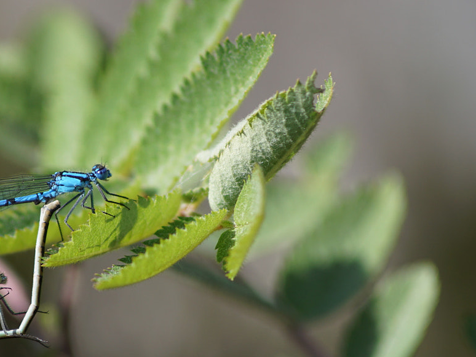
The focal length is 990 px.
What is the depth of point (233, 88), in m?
0.096
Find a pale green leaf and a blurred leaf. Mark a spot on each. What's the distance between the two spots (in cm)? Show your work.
Pale green leaf: at (64, 82), depth: about 13.7 cm
Blurred leaf: at (134, 54), depth: about 12.0 cm
Difference in the image plane: about 1.0 cm
Depth difference = 13.7 - 12.0 = 1.7 cm
Total distance = sqrt(difference in the image plane^2 + depth difference^2) = sqrt(1.0^2 + 1.7^2) = 2.0 cm
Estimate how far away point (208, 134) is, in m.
0.099
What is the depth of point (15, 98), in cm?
15.4
